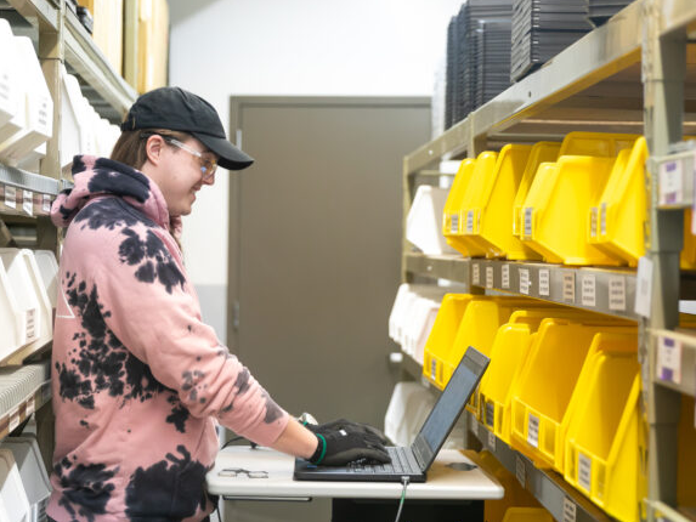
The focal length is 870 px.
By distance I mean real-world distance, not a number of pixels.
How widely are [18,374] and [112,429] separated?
318mm

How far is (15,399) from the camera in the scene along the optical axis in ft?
6.65

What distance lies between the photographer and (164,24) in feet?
16.7

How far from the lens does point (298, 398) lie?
17.9 feet

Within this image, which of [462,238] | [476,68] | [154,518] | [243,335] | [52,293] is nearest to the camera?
[154,518]

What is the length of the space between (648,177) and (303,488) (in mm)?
1146

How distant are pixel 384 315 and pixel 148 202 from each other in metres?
3.42

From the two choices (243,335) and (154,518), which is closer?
(154,518)

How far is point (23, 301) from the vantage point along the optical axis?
2151mm

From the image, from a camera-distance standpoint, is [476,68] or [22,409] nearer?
[22,409]

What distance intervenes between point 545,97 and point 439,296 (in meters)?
1.85

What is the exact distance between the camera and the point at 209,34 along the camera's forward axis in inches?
217

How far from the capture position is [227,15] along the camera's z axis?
18.1ft

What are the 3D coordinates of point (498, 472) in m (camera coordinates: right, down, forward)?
(0.51, 0.72, 2.96)

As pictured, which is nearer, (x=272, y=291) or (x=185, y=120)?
(x=185, y=120)

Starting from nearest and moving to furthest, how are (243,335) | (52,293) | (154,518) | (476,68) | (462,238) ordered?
(154,518), (52,293), (462,238), (476,68), (243,335)

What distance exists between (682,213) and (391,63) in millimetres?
4146

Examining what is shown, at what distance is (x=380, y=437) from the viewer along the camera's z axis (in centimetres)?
247

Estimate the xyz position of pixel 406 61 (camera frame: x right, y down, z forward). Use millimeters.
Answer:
(367, -1256, 5491)

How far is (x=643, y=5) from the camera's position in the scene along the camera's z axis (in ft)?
5.22

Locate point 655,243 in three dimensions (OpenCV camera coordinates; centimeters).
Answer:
(53, -3, 151)

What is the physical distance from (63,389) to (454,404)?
0.98m

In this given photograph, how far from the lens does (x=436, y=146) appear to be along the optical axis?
3992 millimetres
